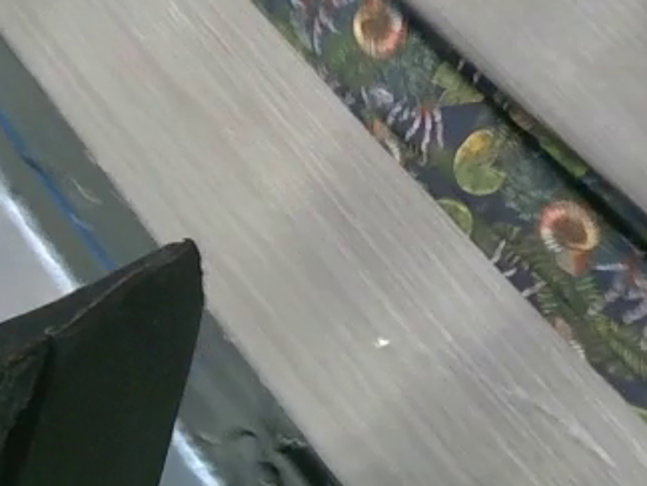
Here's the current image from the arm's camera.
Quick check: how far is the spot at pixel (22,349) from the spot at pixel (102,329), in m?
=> About 0.016 meters.
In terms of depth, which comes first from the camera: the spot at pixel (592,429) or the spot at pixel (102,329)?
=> The spot at pixel (102,329).
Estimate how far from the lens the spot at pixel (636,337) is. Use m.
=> About 0.229 meters.
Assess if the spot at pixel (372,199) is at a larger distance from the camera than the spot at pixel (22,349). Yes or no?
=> Yes.
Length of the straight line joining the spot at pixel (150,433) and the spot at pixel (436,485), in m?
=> About 0.239 meters.
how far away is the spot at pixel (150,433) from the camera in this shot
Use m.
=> About 0.132 meters.
